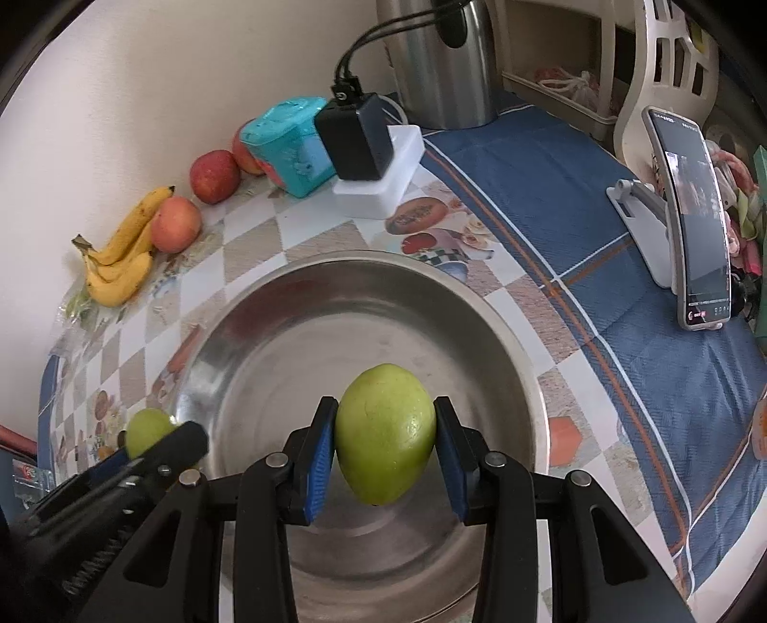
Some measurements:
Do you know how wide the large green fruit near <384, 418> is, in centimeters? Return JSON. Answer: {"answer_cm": 3.6}
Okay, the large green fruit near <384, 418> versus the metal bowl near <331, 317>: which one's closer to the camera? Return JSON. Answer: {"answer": "large green fruit"}
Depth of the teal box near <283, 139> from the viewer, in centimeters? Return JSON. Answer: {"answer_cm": 20.6}
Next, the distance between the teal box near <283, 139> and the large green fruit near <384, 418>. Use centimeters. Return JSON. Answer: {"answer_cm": 24.0}
